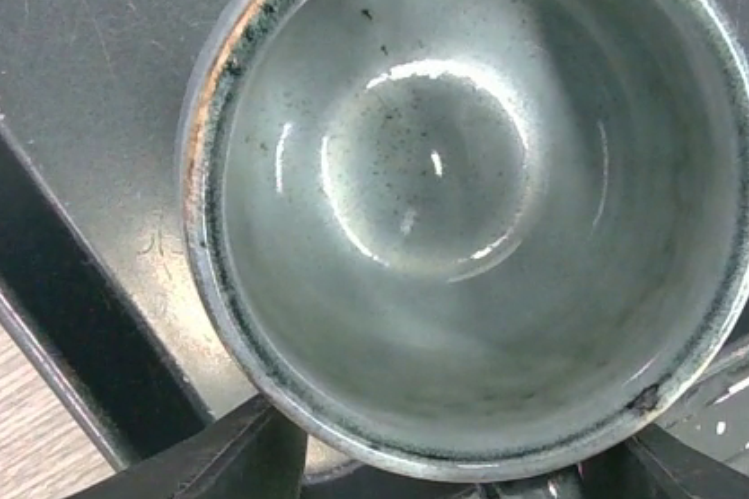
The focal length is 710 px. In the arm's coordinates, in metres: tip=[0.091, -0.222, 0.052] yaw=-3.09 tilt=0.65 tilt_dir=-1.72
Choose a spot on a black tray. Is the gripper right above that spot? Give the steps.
Black tray: pixel (44, 11)
Going straight down, the gripper lands at: (438, 398)
Offset right in the image ≈ -0.084 m
Offset up in the image ≈ 0.080 m
Image right, in the arm's axes = (cos(yaw), sin(yaw)) = (cos(-3.09), sin(-3.09)) = (-0.999, -0.052)
Image up, in the arm's axes = (-sin(yaw), cos(yaw)) = (0.052, -0.999)
Move = offset right × image right + offset up × image up = -0.084 × (-0.999, -0.052) + 0.080 × (0.052, -0.999) = (0.088, -0.076) m
Target = tip + move = (0.091, -0.222) + (0.088, -0.076) = (0.179, -0.298) m
Length of the move = √(0.088² + (-0.076)²) = 0.116 m
Lined up (within 0.02 m)? 0.116 ≥ 0.02, so no
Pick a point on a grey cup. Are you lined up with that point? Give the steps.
Grey cup: pixel (475, 162)
Going straight down, the gripper lands at: (438, 398)
Offset right in the image ≈ 0.012 m
Offset up in the image ≈ 0.048 m
Image right, in the arm's axes = (cos(yaw), sin(yaw)) = (cos(-3.09), sin(-3.09)) = (-0.999, -0.052)
Image up, in the arm's axes = (-sin(yaw), cos(yaw)) = (0.052, -0.999)
Move = offset right × image right + offset up × image up = 0.012 × (-0.999, -0.052) + 0.048 × (0.052, -0.999) = (-0.009, -0.049) m
Target = tip + move = (0.091, -0.222) + (-0.009, -0.049) = (0.082, -0.271) m
Length of the move = √((-0.009)² + (-0.049)²) = 0.050 m
Lined up (within 0.02 m)? 0.050 ≥ 0.02, so no
